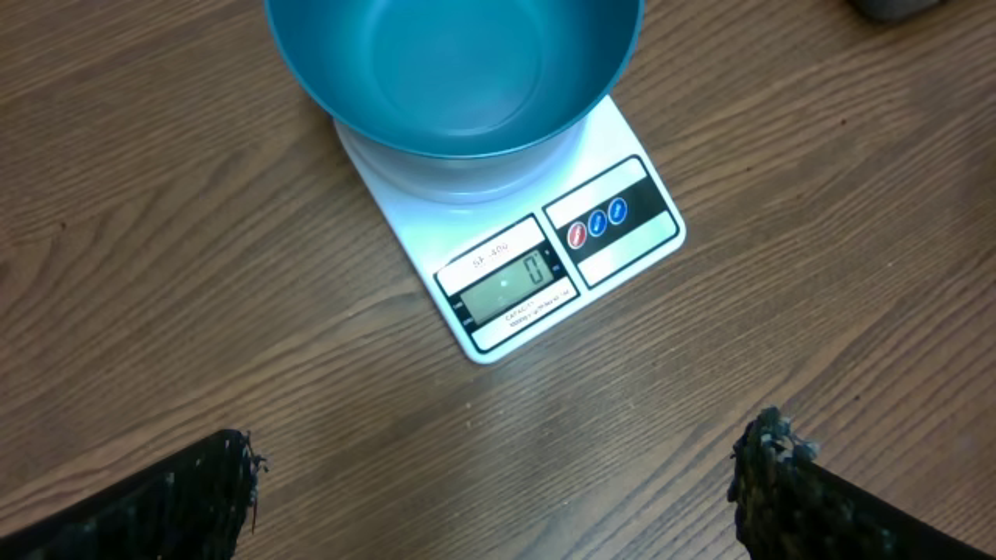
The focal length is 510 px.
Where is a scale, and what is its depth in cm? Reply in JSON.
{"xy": [534, 226], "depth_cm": 29.0}
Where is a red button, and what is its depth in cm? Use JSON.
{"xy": [579, 232], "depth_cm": 29.4}
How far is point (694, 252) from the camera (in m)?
0.317
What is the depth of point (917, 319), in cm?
32.2
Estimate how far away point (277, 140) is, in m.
0.308
